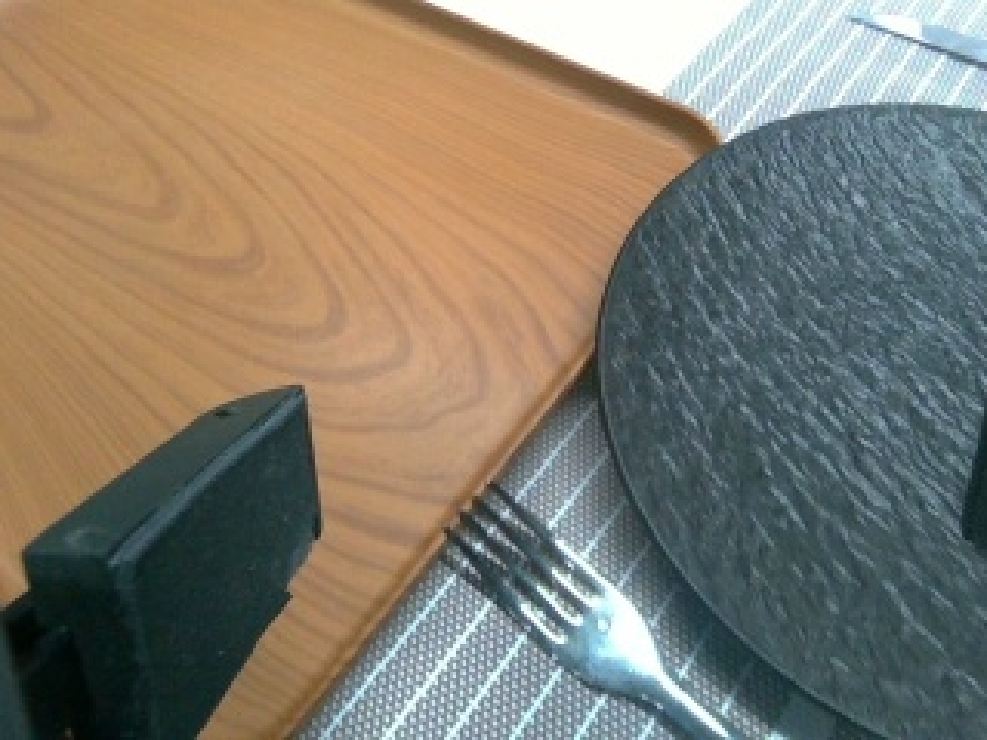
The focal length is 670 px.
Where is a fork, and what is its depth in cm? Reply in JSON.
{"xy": [572, 602], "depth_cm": 17.9}
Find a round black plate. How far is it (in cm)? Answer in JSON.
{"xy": [877, 383], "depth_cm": 19.4}
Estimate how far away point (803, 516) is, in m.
0.174
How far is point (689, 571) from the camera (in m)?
0.160
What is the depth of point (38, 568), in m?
0.055
